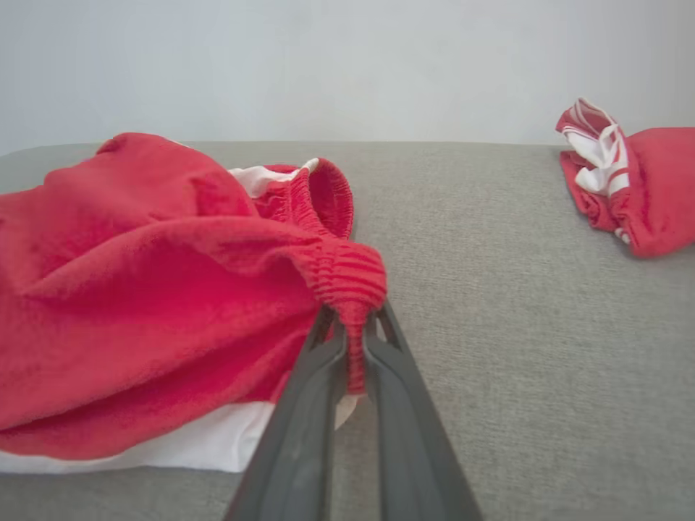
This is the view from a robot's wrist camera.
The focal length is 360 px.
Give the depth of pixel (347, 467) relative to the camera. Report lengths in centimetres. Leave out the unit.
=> 13.2
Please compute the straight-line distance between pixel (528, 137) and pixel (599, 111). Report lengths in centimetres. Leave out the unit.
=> 22.0
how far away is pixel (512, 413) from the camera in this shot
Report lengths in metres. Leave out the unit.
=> 0.139
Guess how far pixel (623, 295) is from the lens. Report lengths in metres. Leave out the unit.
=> 0.178
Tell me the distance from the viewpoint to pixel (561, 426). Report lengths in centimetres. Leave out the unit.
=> 13.2
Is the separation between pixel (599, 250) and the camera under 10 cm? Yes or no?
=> No
